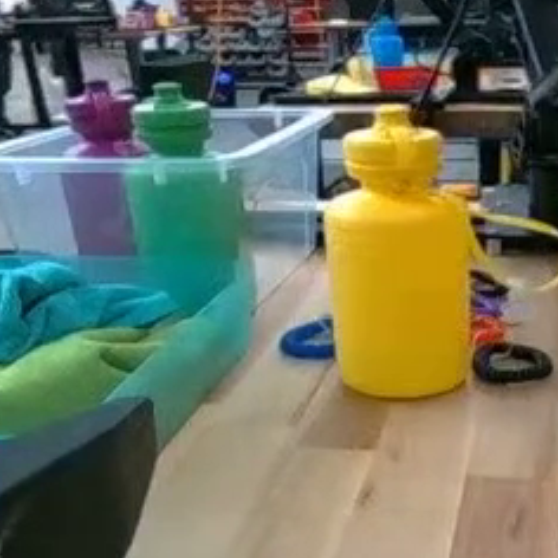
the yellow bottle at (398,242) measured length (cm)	18.2
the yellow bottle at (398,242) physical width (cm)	8.9
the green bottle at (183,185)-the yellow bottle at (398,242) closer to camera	yellow bottle
